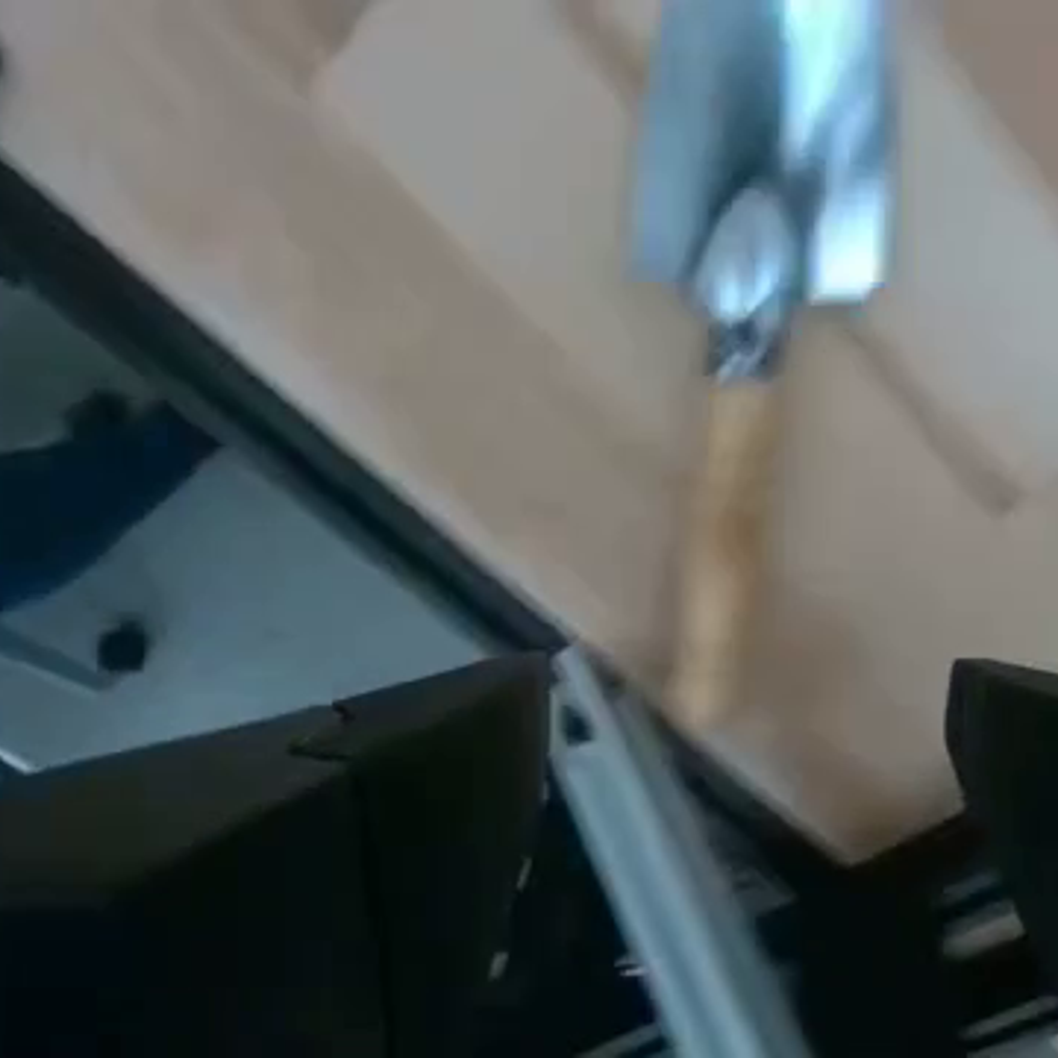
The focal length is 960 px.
What width must the gripper clear to close on the wooden handle in centimetres? Number only.
1.7
Tell me the distance from the camera to the wooden handle. Measure in centimetres. Number only.
19.9
camera to the trowel distance pls
Measure in centimetres. Number only.
17.0
